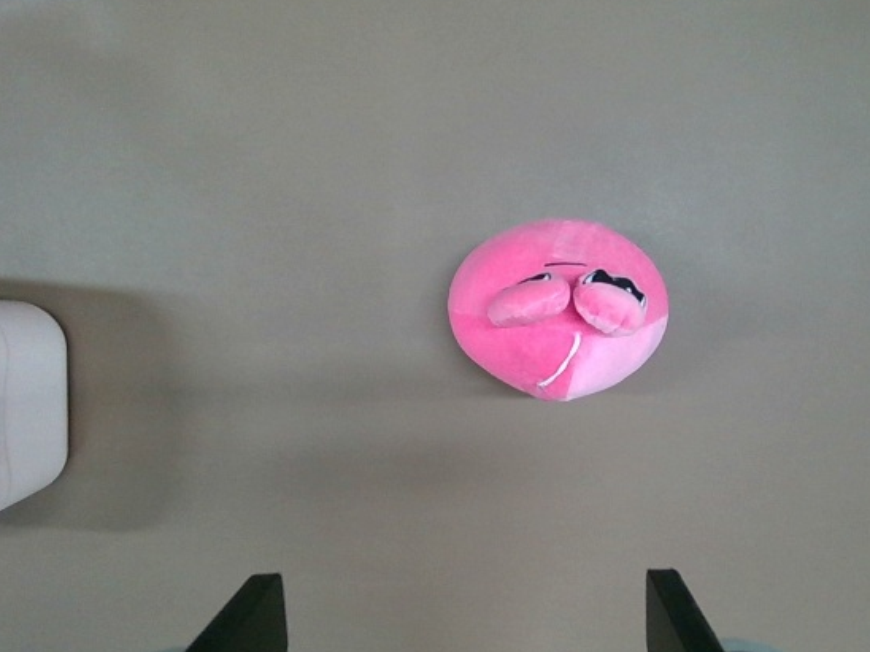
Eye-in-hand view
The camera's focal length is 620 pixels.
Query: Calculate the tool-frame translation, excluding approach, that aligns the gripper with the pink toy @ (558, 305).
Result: right by 5.0 cm, then up by 6.6 cm
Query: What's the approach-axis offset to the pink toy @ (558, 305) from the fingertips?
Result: about 28.2 cm
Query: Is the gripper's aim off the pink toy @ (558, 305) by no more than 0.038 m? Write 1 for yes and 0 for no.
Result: 0
